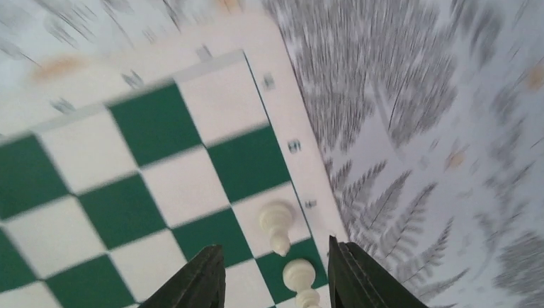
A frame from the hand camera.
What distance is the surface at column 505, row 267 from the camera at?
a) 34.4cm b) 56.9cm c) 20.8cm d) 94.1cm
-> c)
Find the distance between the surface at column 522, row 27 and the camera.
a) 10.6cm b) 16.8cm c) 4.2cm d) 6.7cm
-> b)
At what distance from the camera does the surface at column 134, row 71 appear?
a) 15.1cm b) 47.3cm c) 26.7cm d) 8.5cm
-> a)
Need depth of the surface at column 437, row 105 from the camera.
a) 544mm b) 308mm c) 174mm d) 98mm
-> c)
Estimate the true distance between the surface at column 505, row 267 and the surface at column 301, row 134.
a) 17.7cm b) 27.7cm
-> a)
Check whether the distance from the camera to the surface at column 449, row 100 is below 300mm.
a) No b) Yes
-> b)
